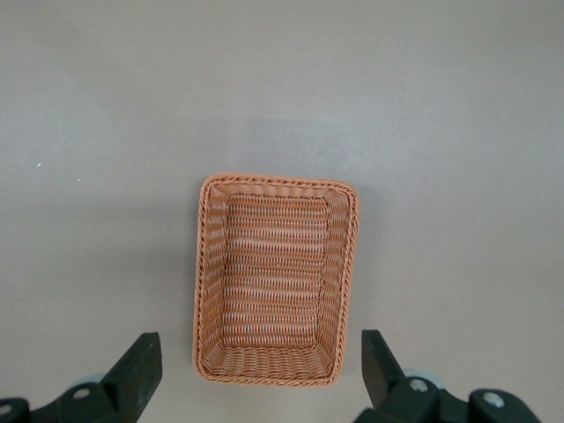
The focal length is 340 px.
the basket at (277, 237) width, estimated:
24.2cm
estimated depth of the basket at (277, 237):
58.6cm
